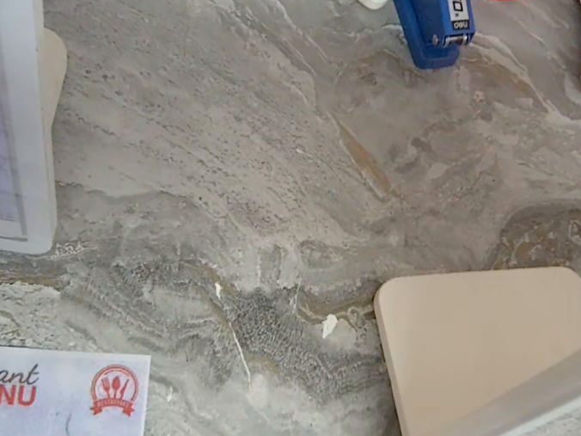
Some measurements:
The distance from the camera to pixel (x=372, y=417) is 299 mm.
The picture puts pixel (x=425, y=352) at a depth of 309 mm.
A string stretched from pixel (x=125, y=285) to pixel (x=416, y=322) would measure 153 mm.
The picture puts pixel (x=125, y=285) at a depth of 286 mm.
